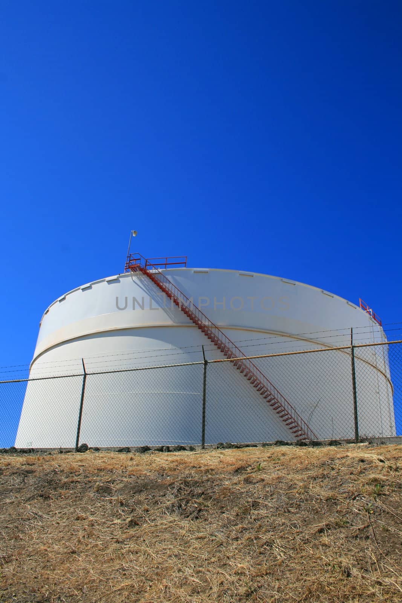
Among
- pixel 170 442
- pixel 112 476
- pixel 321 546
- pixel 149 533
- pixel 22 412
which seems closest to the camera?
pixel 321 546

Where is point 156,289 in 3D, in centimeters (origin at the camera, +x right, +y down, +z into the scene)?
(-158, -43, 1820)

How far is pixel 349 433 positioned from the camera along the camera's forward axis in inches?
644

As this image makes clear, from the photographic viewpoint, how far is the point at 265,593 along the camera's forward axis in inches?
174

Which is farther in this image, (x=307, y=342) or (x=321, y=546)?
(x=307, y=342)

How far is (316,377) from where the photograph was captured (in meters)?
17.0

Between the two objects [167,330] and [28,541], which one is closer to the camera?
[28,541]

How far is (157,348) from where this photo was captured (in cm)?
1717

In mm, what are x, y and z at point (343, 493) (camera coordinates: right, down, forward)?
(1605, 2159, 5820)

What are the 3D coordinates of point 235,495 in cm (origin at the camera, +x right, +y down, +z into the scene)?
(43, 238, 636)

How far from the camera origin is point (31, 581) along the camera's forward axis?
513 cm

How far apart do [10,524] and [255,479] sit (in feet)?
10.4

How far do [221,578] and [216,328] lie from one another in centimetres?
1277

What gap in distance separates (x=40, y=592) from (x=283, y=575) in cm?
232

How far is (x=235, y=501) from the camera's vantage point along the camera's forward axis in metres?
6.21

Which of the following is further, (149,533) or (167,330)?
(167,330)

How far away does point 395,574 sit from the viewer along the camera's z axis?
433 centimetres

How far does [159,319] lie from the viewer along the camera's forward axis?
17.5m

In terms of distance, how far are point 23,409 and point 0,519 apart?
1385 centimetres

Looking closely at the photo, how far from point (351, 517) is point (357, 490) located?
0.59m

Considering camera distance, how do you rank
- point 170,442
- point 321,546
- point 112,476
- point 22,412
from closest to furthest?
point 321,546 < point 112,476 < point 170,442 < point 22,412

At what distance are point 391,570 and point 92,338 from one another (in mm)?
15013

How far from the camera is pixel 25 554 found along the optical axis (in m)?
5.70
